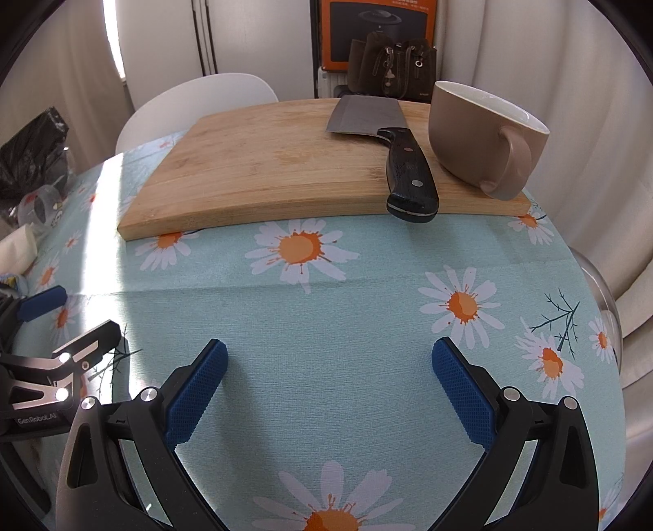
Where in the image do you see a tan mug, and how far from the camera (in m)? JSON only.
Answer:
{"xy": [486, 135], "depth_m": 0.115}

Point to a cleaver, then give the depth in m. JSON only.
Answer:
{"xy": [392, 151], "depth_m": 0.157}

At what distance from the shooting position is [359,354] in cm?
11.3

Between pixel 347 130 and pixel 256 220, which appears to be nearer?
pixel 256 220

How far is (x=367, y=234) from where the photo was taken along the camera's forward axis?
0.157 meters

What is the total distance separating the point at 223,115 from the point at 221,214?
22.6 centimetres

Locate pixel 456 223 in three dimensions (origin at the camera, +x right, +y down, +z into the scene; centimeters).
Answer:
(9.4, -3.5, 16.3)

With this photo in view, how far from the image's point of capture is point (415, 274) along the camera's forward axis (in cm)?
13.8

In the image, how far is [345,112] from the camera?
0.243 m

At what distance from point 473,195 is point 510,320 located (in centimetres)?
9.4

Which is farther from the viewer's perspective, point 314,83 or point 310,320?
point 314,83

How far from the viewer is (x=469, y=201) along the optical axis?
0.159 meters

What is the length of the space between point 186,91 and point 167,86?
3.052ft

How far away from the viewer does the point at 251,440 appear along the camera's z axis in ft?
0.294

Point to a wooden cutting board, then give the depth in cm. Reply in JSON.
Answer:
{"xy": [265, 163], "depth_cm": 18.5}

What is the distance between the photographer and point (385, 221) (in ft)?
0.540

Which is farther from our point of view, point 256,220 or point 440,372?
point 256,220

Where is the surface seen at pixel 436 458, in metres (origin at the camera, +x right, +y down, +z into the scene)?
(0.049, 0.083, 0.080)

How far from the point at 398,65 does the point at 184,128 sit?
2.123 feet

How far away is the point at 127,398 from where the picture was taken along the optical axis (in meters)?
0.094
